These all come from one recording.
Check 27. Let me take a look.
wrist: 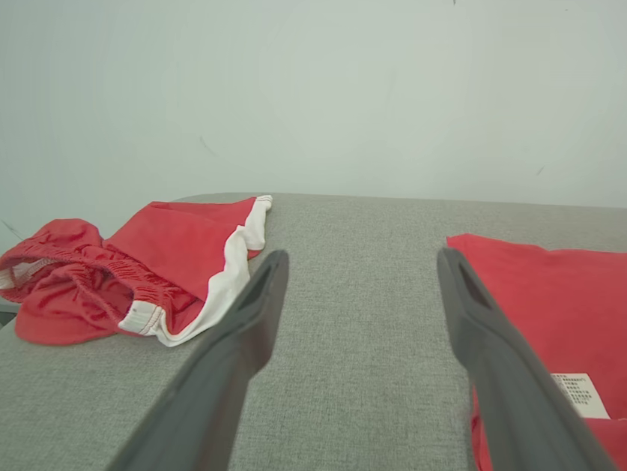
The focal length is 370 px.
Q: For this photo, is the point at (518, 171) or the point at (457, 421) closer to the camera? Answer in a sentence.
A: Between the point at (518, 171) and the point at (457, 421), the lens is nearest to the point at (457, 421).
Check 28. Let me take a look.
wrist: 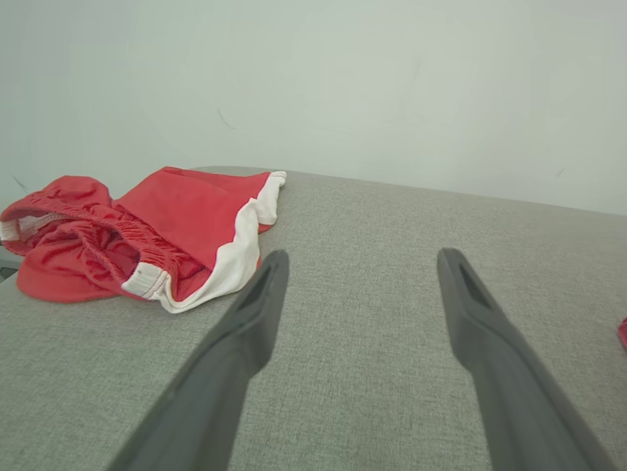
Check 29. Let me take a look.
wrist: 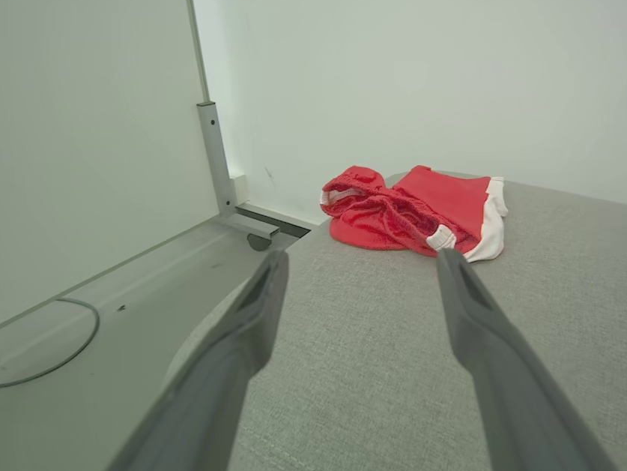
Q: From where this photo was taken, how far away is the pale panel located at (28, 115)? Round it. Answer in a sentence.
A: From where the picture was taken, the pale panel located at (28, 115) is about 66 cm away.
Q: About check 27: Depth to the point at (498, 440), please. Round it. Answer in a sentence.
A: Along the camera's viewing axis, the point at (498, 440) is 6 cm out.
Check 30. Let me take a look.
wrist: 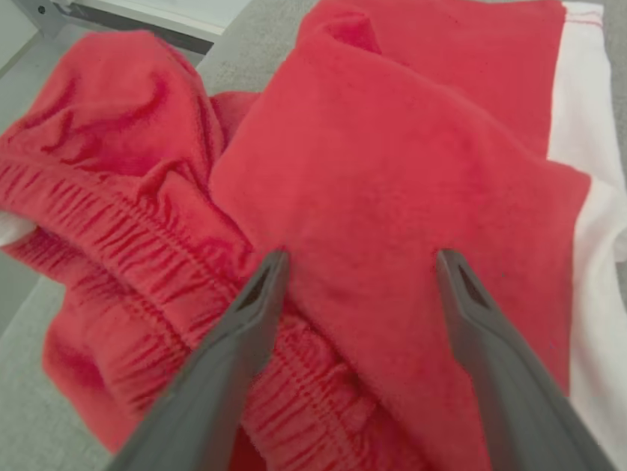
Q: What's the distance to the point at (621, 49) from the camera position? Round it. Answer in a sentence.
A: By my estimate, the point at (621, 49) is 17 cm from the camera.
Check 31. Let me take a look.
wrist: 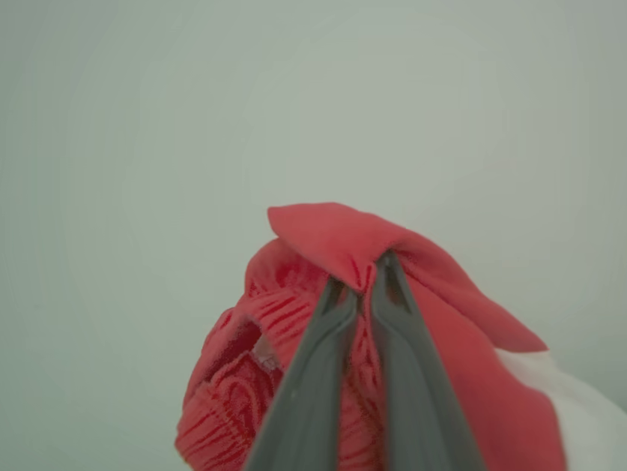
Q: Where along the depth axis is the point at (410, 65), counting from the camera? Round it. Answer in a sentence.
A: Seen from the camera, the point at (410, 65) lies at a depth of 38 cm.
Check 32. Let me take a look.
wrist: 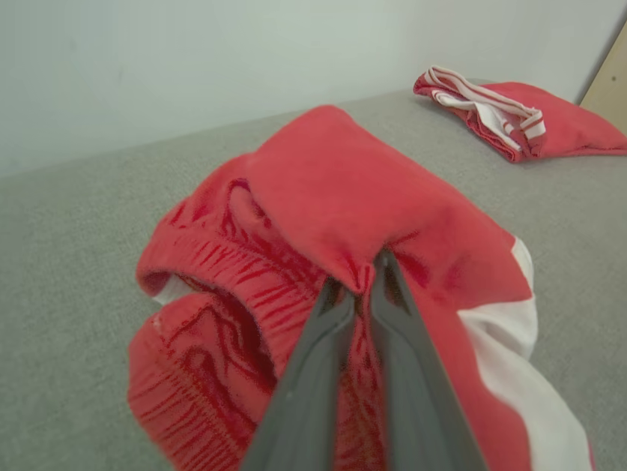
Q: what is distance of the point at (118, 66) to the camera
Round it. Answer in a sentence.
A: The range from the camera to the point at (118, 66) is 39 cm.
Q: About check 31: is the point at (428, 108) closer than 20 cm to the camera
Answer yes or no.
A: no
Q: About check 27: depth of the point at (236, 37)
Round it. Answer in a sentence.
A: Relative to the camera, the point at (236, 37) sits at a depth of 57 cm.
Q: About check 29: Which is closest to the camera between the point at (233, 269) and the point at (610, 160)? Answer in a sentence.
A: Weighing the point at (233, 269) against the point at (610, 160) for camera distance, the nearer is the point at (610, 160).
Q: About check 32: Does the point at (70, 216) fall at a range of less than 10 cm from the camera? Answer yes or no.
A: no
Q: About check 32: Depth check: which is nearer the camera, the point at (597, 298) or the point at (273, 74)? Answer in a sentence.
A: Checking the point at (597, 298) against the point at (273, 74), the one with less depth is the point at (597, 298).
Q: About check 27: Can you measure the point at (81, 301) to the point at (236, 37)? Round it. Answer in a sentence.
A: As the crow flies, the point at (81, 301) to the point at (236, 37) is 46 cm.
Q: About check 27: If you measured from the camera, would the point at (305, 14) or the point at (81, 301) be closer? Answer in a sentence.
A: Between the point at (305, 14) and the point at (81, 301), the one closer to the camera is the point at (81, 301).
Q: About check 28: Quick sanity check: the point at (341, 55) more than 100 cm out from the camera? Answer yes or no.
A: no
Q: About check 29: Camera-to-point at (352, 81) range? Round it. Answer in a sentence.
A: The distance between the lens and the point at (352, 81) is 77 cm.
